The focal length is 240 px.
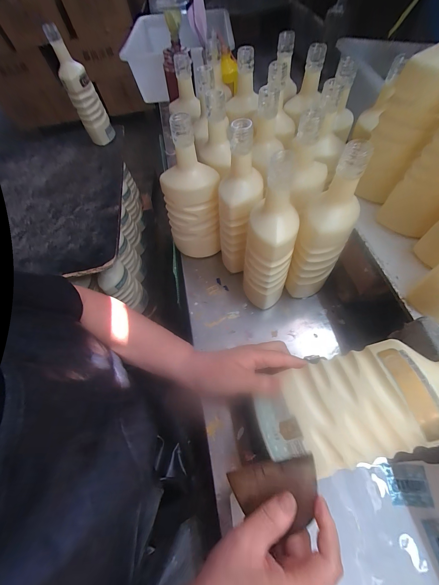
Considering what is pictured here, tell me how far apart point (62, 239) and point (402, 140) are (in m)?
0.656

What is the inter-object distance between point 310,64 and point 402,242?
353mm

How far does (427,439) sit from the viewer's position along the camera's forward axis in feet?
0.717

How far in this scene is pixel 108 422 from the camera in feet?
0.807

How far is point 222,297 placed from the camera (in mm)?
467

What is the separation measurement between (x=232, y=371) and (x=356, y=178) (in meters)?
0.268

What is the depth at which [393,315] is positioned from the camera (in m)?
0.385

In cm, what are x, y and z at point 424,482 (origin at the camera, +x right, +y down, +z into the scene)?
(26.0, 24.1, 30.4)

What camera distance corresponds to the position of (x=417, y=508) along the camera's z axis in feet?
0.977

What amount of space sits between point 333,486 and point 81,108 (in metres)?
0.926

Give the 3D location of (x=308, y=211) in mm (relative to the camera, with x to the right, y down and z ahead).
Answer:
(126, -114, 339)

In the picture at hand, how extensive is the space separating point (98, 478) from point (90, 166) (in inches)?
29.03

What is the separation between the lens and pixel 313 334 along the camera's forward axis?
41.9cm

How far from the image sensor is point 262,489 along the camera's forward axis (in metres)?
0.242

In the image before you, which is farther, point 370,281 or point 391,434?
point 370,281

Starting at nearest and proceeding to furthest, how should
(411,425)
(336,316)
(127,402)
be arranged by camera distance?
(411,425) → (127,402) → (336,316)

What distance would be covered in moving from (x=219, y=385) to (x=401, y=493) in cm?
27.8

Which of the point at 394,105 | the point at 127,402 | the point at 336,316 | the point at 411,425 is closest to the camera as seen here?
the point at 411,425

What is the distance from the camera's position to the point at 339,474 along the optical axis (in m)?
0.326

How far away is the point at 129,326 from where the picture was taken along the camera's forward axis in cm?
33.8

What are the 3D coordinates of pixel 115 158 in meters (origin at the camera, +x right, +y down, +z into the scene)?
(-0.297, -0.381, 0.683)

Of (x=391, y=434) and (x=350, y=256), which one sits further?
(x=350, y=256)

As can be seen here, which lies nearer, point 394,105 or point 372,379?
point 372,379
